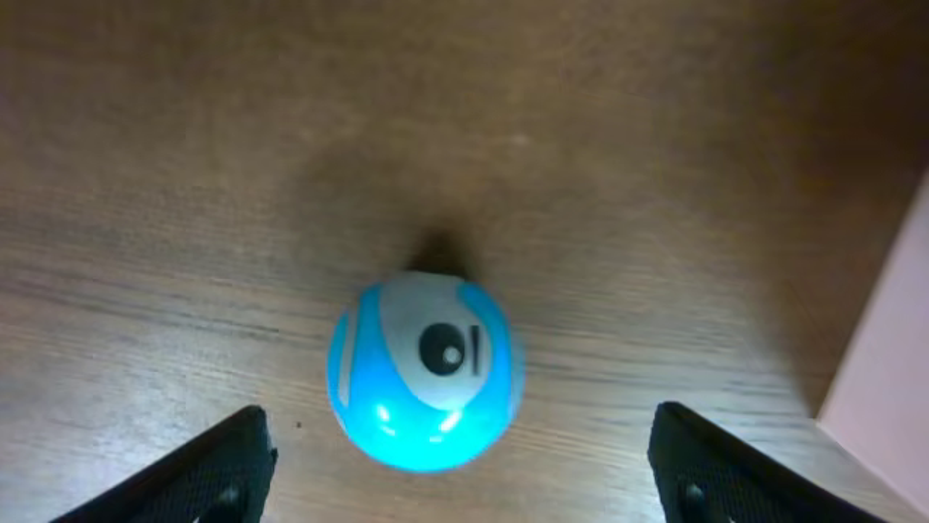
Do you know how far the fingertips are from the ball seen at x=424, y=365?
2.8 centimetres.
